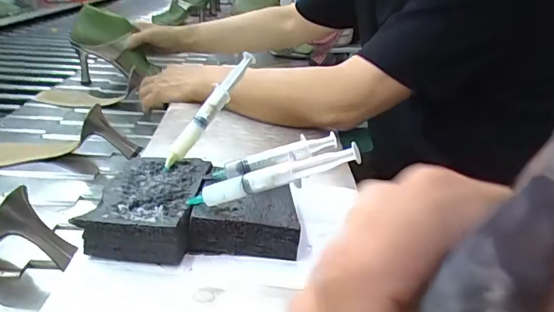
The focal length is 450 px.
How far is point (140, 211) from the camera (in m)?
0.38
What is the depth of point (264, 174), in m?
0.34
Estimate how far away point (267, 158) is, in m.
0.42
